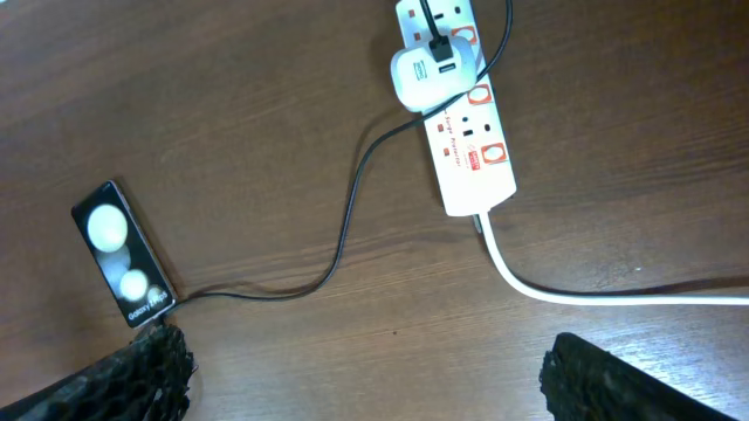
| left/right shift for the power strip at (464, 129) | Right: 8.1 centimeters. |
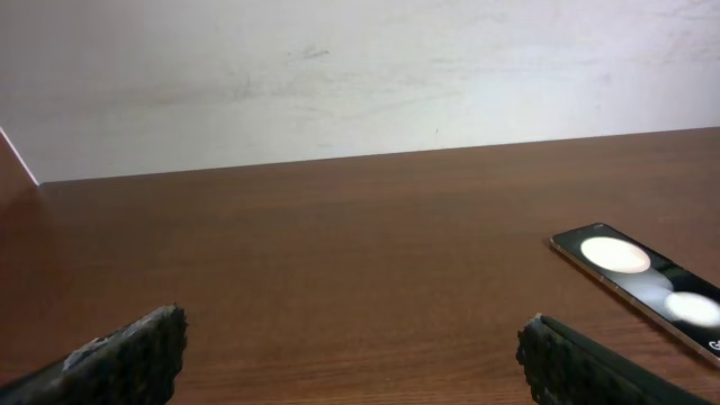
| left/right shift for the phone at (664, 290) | Right: 25.3 centimeters. |
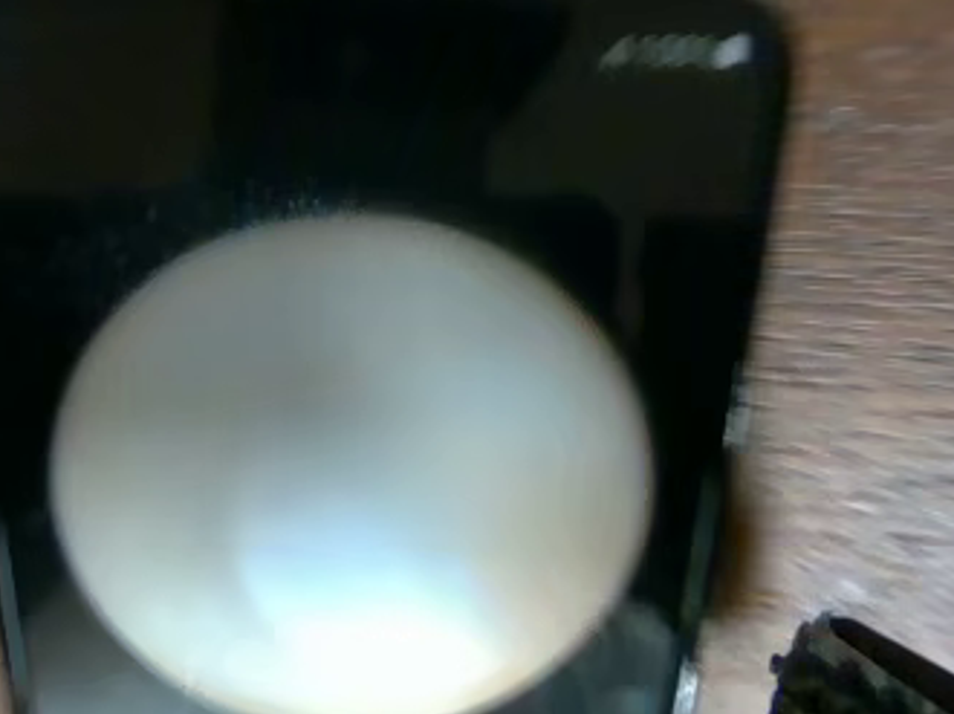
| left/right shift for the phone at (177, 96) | Left: 1.5 centimeters. |
